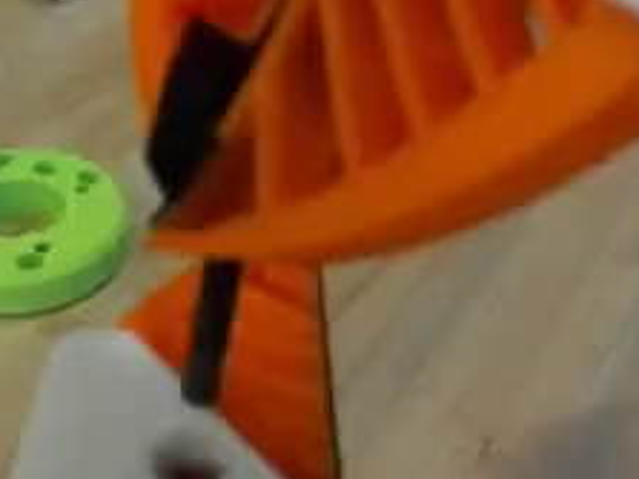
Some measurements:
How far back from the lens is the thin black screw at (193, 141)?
5.5 in
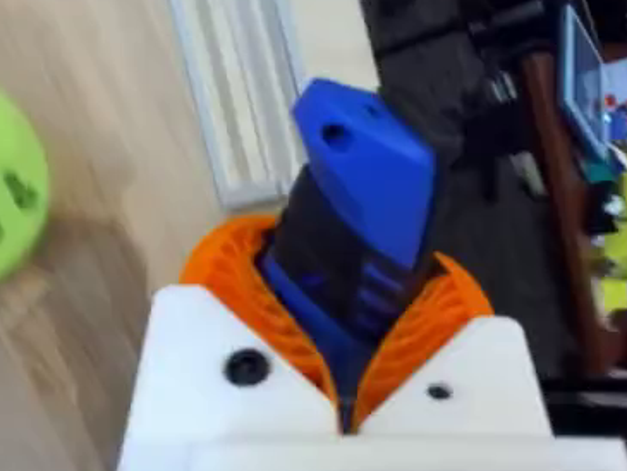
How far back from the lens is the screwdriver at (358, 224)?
5.9 in
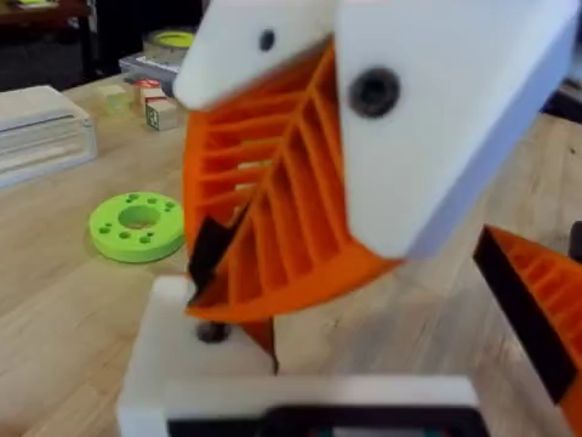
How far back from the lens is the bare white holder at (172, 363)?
4.5 in
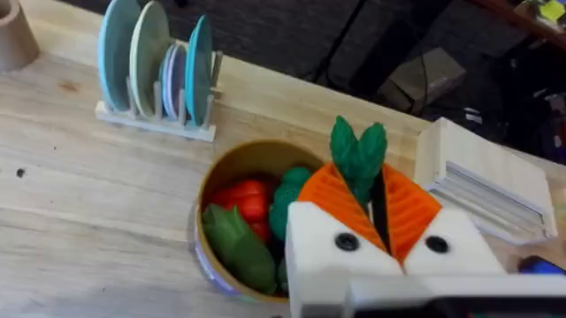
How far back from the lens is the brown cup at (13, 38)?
12.8 in
